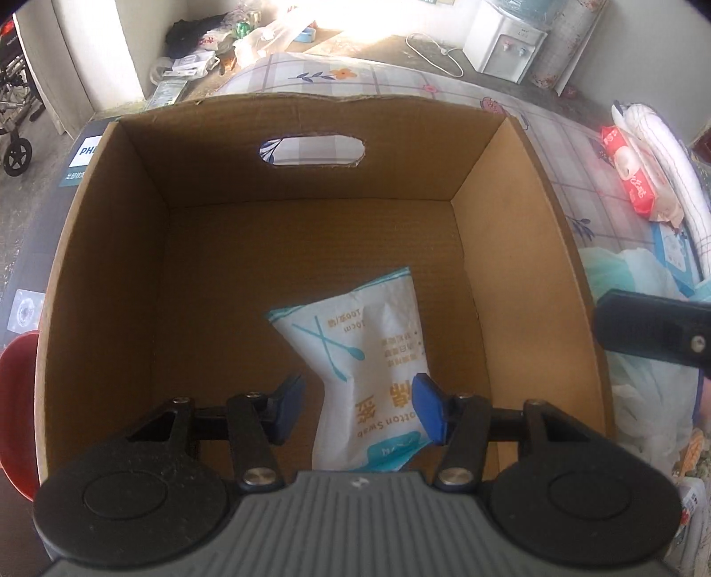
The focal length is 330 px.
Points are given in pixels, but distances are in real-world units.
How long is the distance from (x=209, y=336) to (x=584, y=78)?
2.283m

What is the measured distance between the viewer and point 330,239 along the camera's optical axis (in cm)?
26.9

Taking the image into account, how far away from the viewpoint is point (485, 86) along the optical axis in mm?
1213

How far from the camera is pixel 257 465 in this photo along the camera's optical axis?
62 mm

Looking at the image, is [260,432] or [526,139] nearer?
[260,432]

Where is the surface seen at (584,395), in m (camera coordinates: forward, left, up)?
(0.145, -0.123, -0.052)

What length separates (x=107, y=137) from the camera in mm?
144

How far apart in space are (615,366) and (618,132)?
45.6 cm

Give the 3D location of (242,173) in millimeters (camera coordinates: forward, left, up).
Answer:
(235, 92, 101)

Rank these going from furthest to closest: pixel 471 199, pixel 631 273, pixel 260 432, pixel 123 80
pixel 123 80
pixel 471 199
pixel 631 273
pixel 260 432

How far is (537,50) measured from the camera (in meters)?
1.074

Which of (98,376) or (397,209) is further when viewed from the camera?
(397,209)

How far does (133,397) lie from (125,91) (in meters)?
1.519

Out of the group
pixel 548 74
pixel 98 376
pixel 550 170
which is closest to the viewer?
pixel 98 376

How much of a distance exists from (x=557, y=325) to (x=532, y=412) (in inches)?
4.53

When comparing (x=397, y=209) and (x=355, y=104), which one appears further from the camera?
(x=397, y=209)

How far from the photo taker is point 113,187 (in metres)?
0.158

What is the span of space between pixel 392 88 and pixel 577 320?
14.57 inches

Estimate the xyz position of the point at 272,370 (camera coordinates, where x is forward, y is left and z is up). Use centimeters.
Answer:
(22.9, 6.2, -5.0)

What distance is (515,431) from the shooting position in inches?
3.37

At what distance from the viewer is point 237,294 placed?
0.801 feet

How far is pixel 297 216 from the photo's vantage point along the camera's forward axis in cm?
27.2

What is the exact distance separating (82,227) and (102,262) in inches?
1.04
